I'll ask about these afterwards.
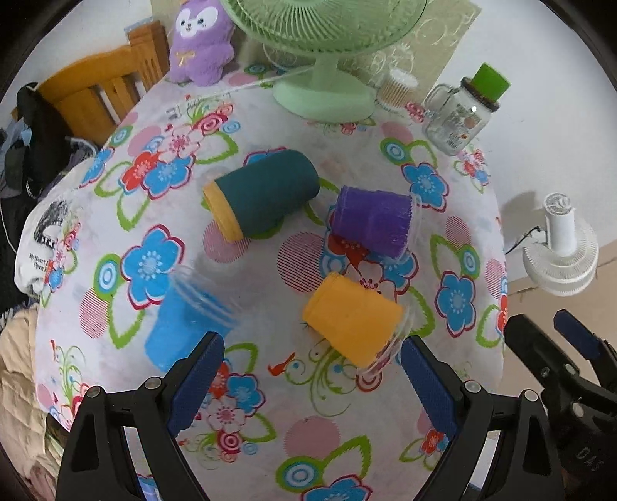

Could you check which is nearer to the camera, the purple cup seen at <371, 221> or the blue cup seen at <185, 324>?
blue cup
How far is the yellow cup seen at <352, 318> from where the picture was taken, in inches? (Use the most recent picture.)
7.7
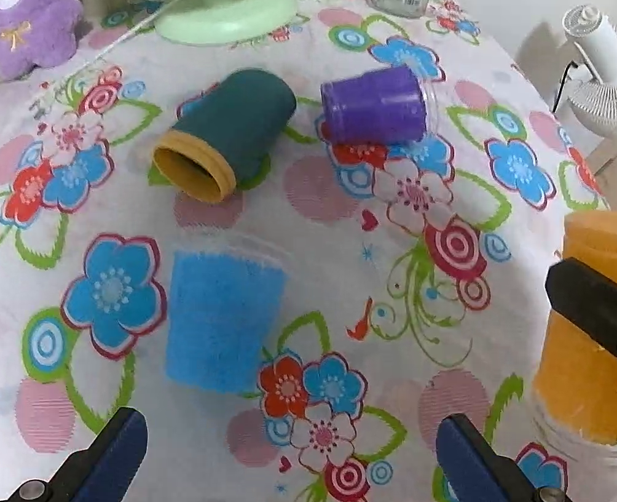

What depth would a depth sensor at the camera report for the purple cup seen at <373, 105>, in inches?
10.7
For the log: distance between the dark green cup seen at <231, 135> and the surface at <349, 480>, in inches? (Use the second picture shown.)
9.6
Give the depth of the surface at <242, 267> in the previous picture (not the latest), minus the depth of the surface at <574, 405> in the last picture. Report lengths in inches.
5.5
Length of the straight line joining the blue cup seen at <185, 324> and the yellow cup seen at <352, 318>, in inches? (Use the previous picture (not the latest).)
5.3
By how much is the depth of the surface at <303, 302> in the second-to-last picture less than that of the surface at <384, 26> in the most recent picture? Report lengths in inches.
7.0
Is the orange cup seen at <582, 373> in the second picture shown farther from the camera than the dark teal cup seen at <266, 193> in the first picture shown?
No.
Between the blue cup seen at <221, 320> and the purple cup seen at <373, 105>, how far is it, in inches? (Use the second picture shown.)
7.6
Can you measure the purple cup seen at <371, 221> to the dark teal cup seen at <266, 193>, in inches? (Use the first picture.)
4.0
